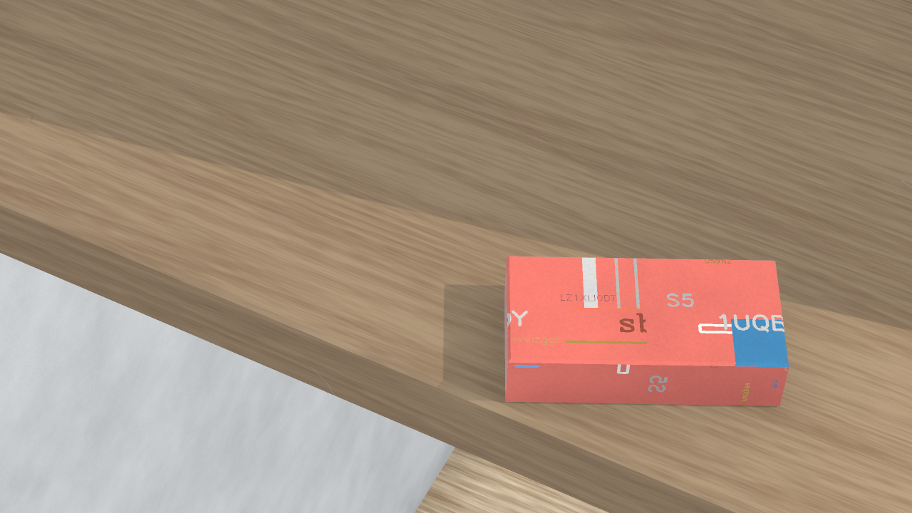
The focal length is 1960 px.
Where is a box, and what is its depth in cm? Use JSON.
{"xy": [643, 331], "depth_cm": 56.6}
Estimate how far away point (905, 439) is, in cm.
56.7
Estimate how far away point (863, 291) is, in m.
0.604
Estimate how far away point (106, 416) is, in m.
0.934
